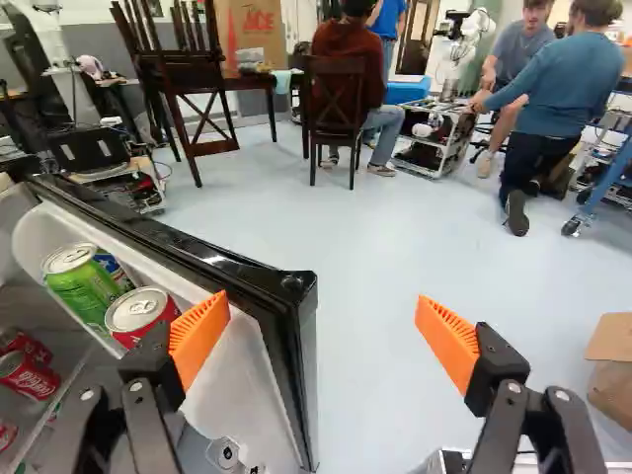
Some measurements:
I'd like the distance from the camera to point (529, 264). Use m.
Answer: 1.346m
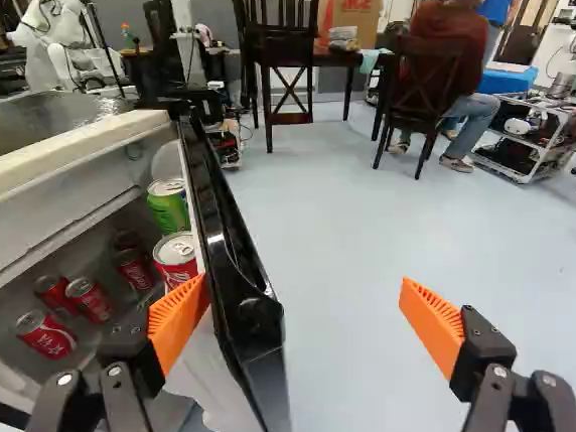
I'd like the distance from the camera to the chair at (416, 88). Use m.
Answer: 1.581m
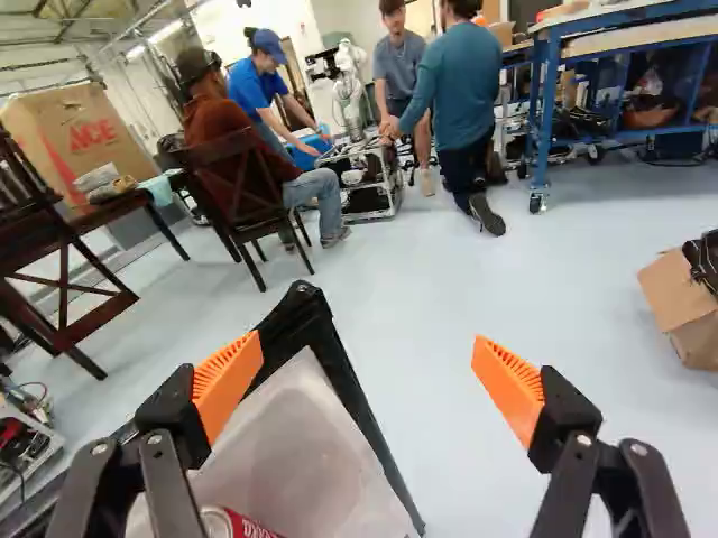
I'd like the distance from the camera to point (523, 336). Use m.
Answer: 1.065m
